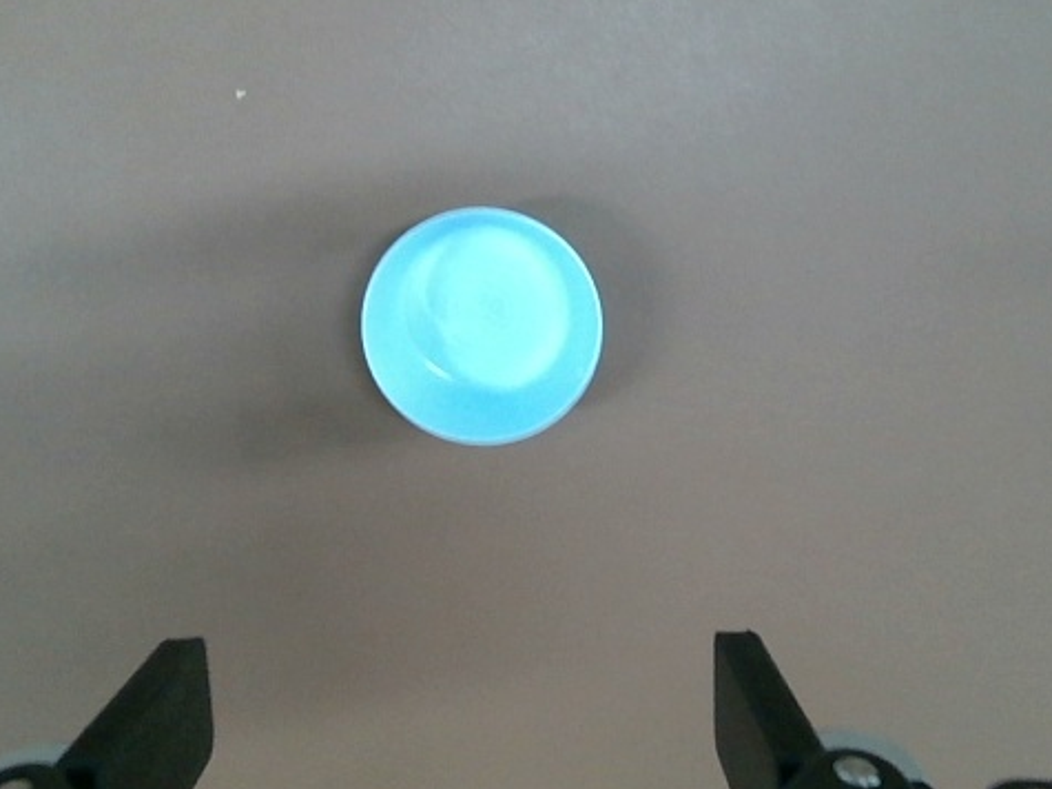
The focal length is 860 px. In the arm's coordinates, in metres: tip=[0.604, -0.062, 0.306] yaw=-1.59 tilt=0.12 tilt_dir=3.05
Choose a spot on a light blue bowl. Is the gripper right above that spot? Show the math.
Light blue bowl: pixel (481, 326)
Going straight down, the gripper lands at: (498, 315)
Offset right in the picture ~ -0.009 m
Offset up in the picture ~ -0.006 m
Picture right, in the arm's axes = (cos(yaw), sin(yaw)) = (cos(-1.59), sin(-1.59)) = (-0.019, -1.000)
Picture up, in the arm's axes = (-sin(yaw), cos(yaw)) = (1.000, -0.019)
Move = offset right * picture right + offset up * picture up = -0.009 * (-0.019, -1.000) + (-0.006) * (1.000, -0.019) = (-0.006, 0.009) m
Target = tip + move = (0.604, -0.062) + (-0.006, 0.009) = (0.598, -0.053) m
Length of the move = sqrt((-0.006)**2 + 0.009**2) = 0.011 m
Lined up (within 0.02 m)? 0.011 < 0.02, so yes
